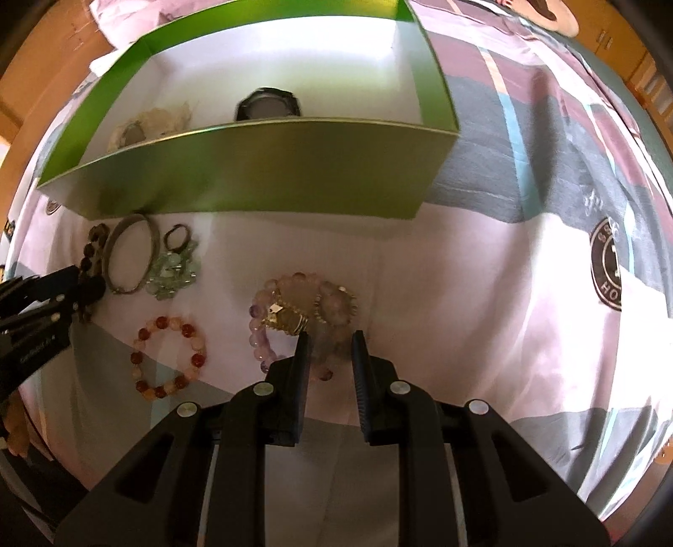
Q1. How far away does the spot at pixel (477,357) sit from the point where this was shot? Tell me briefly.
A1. It's about 11.9 centimeters away.

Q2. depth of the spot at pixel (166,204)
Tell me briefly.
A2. Looks like 13.5 centimeters.

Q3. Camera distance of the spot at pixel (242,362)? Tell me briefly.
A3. It's 12.7 centimeters away.

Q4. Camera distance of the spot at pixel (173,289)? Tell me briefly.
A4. Approximately 13.6 centimeters.

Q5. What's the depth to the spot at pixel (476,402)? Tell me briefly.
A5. 6.3 centimeters from the camera.

